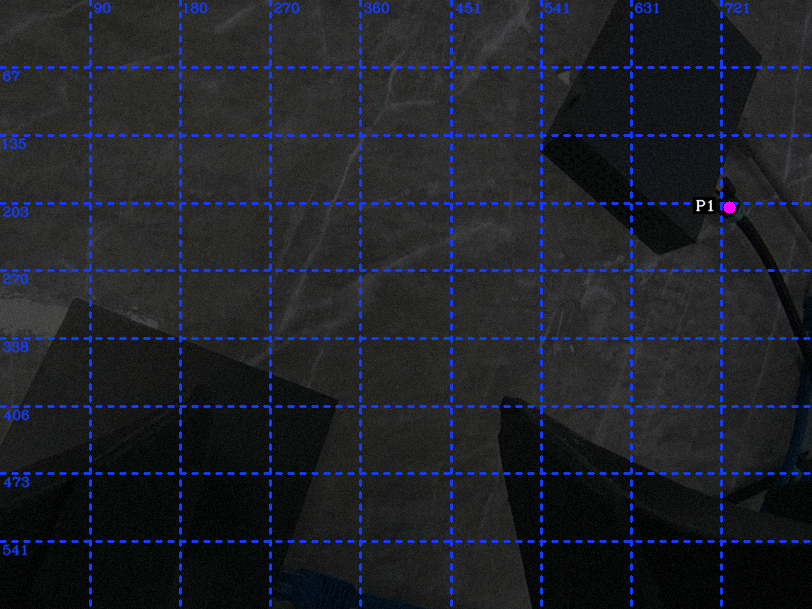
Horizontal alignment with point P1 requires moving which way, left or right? right
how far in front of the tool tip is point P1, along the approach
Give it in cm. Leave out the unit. 19.7
